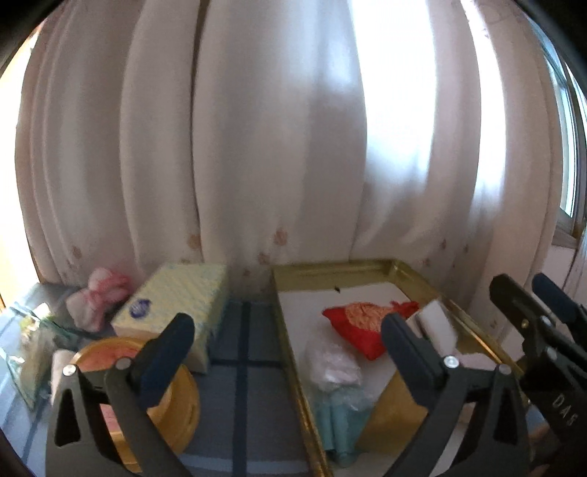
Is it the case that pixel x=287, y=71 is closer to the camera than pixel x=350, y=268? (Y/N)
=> Y.
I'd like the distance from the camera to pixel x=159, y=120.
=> 0.181 m.
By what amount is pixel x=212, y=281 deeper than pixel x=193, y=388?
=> 0.102 m.
